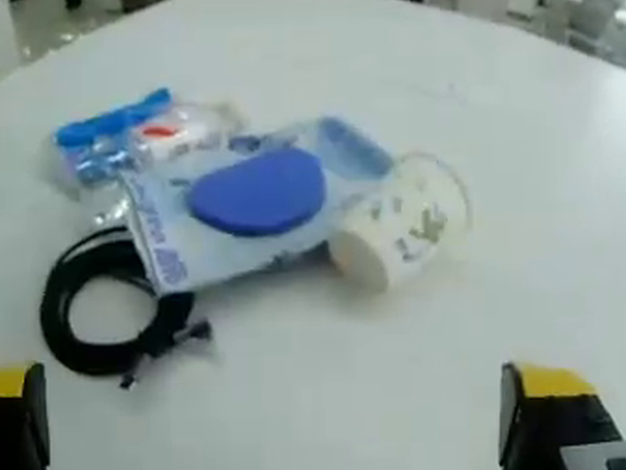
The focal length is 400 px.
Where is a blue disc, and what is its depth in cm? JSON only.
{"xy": [259, 195], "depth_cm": 28.0}
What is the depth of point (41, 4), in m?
3.970
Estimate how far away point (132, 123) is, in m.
0.368
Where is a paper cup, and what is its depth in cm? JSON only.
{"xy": [387, 236], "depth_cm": 21.4}
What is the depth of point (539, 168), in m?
0.351
